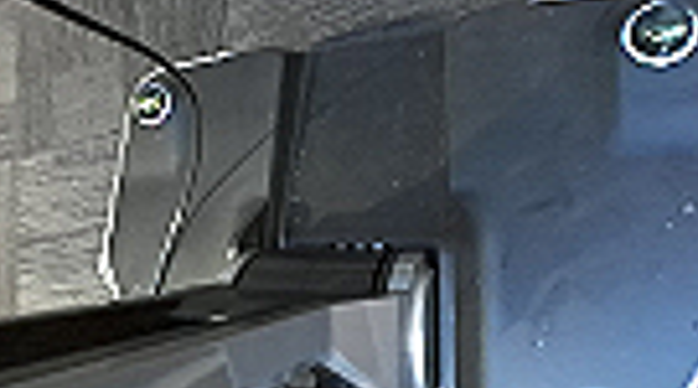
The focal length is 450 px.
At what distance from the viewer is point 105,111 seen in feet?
2.99

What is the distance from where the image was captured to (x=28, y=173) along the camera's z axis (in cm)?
97.4

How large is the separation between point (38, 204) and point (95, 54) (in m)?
0.34

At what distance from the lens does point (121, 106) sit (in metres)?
0.92

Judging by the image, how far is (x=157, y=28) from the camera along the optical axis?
0.89m

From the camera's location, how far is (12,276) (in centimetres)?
97.0

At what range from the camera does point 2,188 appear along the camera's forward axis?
1.00 meters

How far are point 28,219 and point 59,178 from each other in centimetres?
12.2

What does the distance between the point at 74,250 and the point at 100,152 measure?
0.21 m

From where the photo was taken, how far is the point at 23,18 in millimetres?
1012

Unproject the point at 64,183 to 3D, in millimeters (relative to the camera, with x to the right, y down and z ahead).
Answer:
(-587, -21, 936)

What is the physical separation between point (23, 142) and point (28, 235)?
0.669 feet

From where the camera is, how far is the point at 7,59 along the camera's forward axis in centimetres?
102.1

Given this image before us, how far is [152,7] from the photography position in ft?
2.94

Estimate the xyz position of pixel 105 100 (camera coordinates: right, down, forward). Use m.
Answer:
(-0.489, -0.188, 0.913)

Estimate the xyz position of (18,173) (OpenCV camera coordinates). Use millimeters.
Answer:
(-718, -45, 984)
